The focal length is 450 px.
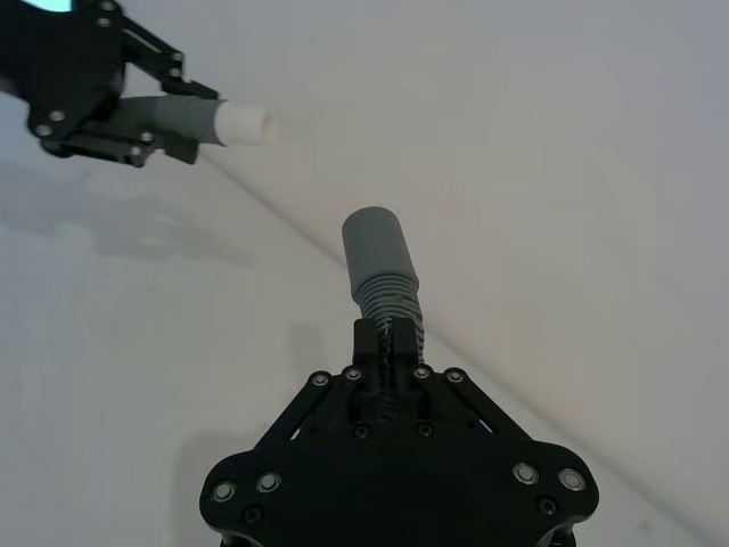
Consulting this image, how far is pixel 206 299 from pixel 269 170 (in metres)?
0.26

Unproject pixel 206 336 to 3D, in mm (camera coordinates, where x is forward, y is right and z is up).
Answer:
(365, -131, -52)

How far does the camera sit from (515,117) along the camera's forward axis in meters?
0.41

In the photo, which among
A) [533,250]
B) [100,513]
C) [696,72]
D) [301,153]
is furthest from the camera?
[301,153]

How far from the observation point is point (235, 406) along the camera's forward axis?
326mm

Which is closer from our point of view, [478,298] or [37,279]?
[37,279]

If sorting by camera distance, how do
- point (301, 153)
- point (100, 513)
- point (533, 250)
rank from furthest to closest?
point (301, 153)
point (533, 250)
point (100, 513)

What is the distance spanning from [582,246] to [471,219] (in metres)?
0.11

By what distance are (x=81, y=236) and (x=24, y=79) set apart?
0.23m

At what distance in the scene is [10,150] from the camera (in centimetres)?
45.9

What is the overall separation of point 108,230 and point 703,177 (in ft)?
1.69

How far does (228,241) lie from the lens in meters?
0.47

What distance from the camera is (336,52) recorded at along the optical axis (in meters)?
0.50

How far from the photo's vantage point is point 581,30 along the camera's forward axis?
0.37 meters

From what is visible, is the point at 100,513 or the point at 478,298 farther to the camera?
the point at 478,298

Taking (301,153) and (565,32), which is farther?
(301,153)

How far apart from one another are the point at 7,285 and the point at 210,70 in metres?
0.38

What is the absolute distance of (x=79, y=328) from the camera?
1.098ft

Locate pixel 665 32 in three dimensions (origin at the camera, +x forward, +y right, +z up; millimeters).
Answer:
(339, 229, 184)

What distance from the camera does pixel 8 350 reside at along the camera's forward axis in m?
0.31

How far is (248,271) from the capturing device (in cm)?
44.1

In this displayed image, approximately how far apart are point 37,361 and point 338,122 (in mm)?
381

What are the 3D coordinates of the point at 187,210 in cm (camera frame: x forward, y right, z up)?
(48.3, -19.4, 6.8)
